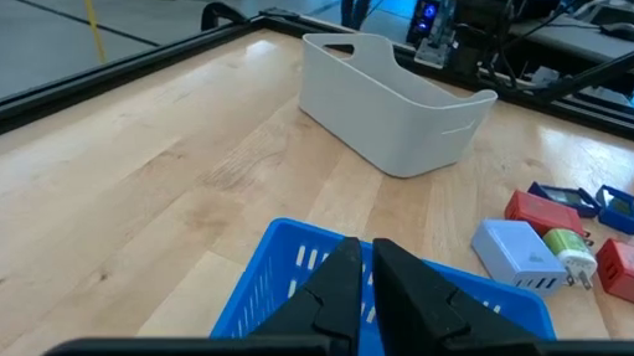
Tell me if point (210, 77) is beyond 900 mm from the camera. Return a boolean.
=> false
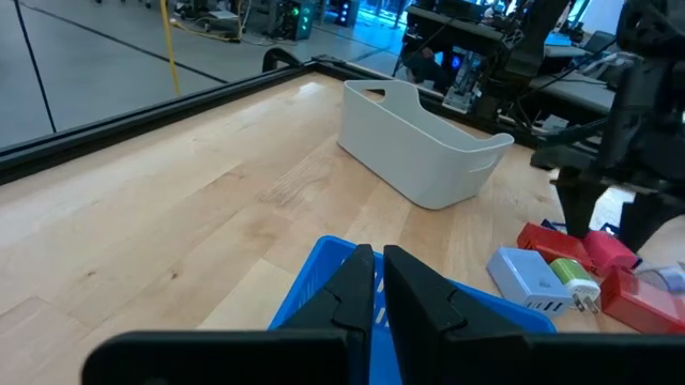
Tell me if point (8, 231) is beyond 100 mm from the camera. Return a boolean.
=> true
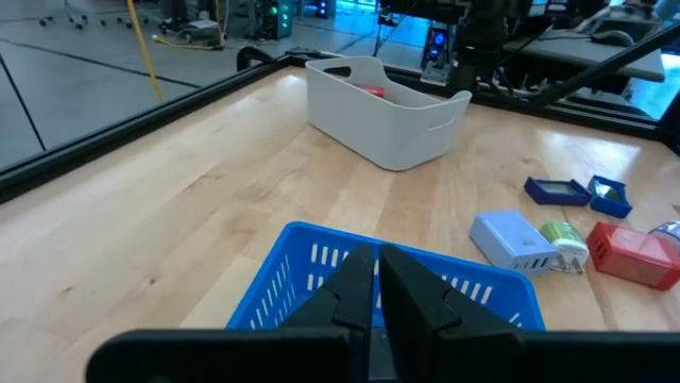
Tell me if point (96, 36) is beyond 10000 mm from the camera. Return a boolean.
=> false
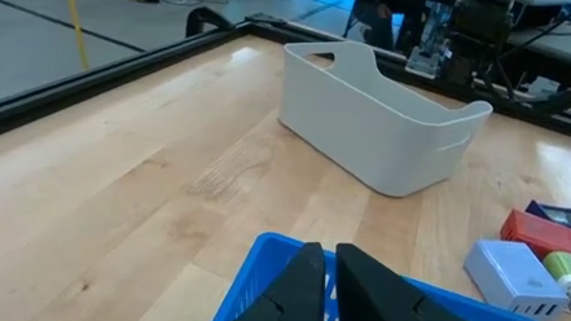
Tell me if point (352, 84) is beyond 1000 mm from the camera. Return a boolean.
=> false
